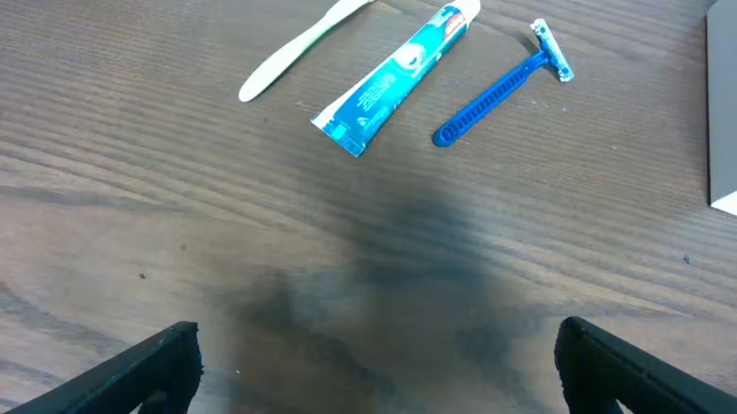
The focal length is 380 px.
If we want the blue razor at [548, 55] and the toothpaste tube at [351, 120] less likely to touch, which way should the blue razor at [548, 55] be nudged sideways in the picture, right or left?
right
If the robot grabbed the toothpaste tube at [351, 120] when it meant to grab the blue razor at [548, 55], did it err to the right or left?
left
